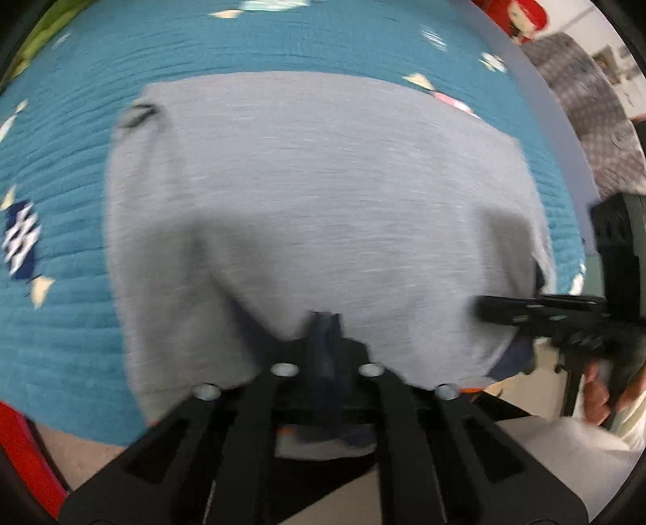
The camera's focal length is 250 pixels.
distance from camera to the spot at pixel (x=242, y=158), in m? 0.158 m
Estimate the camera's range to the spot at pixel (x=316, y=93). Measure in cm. 18.2 cm
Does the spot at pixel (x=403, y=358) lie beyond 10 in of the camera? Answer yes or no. No
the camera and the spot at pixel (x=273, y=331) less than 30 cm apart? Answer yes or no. Yes
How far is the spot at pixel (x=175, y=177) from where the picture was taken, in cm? 14.3 cm
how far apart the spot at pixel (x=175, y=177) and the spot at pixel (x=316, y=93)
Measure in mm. 140 mm
